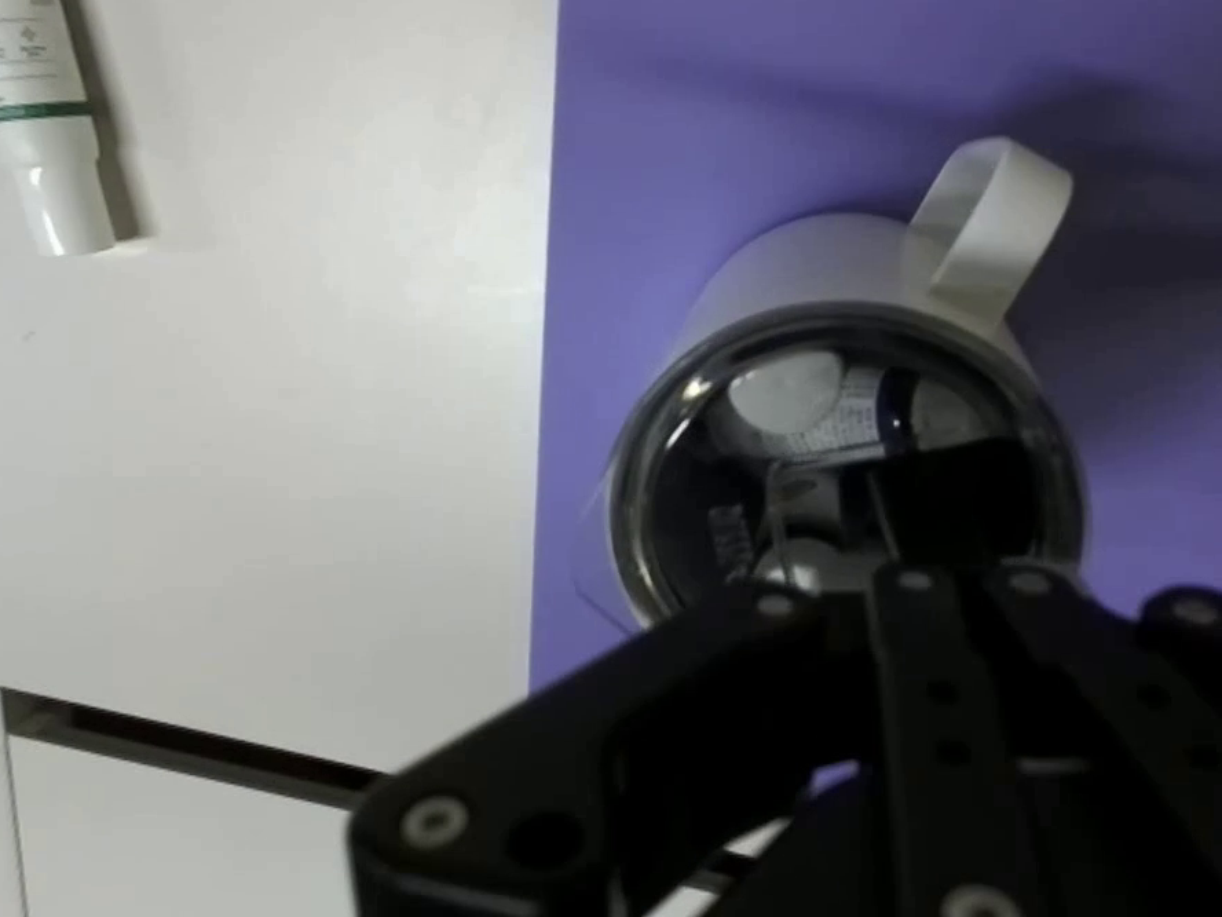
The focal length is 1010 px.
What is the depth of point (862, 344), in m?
0.171
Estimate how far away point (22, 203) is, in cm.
26.2
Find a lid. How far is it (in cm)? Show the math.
Location: (59, 189)
Opposite edges: (54, 165), (77, 254)
Span in the image = sqrt((77 - 54)**2 + (254 - 165)**2) = 92 px
Actual span ~ 2.3 cm
Depth = focal length * actual span / span in the image = 1010 * 2.3 / 92 = 25.2 cm
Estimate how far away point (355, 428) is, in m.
0.295
